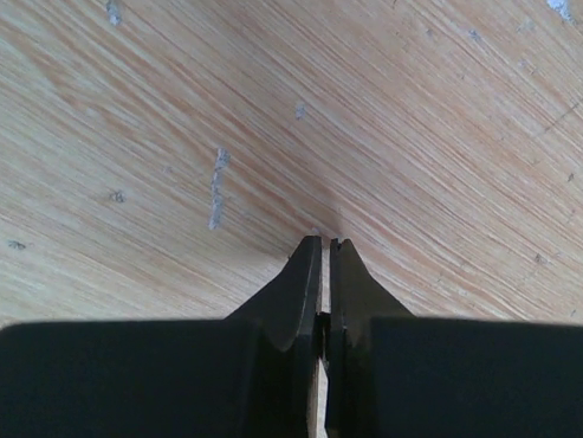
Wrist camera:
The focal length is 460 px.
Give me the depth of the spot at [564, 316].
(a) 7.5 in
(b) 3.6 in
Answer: a
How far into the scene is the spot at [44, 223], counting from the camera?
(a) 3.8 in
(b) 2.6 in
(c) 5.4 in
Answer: c
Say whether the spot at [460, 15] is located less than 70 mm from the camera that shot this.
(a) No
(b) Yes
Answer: a
